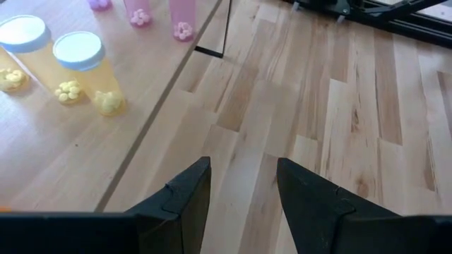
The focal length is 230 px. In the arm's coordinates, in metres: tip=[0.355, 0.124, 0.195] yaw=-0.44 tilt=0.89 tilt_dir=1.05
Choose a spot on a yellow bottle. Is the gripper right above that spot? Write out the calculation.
Yellow bottle: at (13, 75)
Going straight down, the gripper lands at: (220, 228)
Gap right in the picture ≈ -0.176 m
Gap up in the picture ≈ 0.091 m
Picture right, in the arm's axes = (cos(yaw), sin(yaw)) = (cos(-0.44), sin(-0.44)) = (0.905, -0.426)
Picture up, in the arm's axes = (-sin(yaw), cos(yaw)) = (0.426, 0.905)
Move = gap right × picture right + gap up × picture up = -0.176 × (0.905, -0.426) + 0.091 × (0.426, 0.905) = (-0.121, 0.157) m
Target = tip + move = (0.355, 0.124) + (-0.121, 0.157) = (0.234, 0.281) m
Distance to move = √((-0.121)² + 0.157²) = 0.198 m
Lined up (within 0.02 m)? 0.198 ≥ 0.02, so no
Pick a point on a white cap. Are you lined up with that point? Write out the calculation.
White cap: at (25, 34)
Going straight down, the gripper lands at: (220, 228)
Gap right in the picture ≈ -0.129 m
Gap up in the picture ≈ 0.076 m
Picture right, in the arm's axes = (cos(yaw), sin(yaw)) = (cos(-0.44), sin(-0.44)) = (0.905, -0.426)
Picture up, in the arm's axes = (-sin(yaw), cos(yaw)) = (0.426, 0.905)
Move = gap right × picture right + gap up × picture up = -0.129 × (0.905, -0.426) + 0.076 × (0.426, 0.905) = (-0.084, 0.124) m
Target = tip + move = (0.355, 0.124) + (-0.084, 0.124) = (0.271, 0.248) m
Distance to move = √((-0.084)² + 0.124²) = 0.150 m
Lined up (within 0.02 m)? 0.150 ≥ 0.02, so no
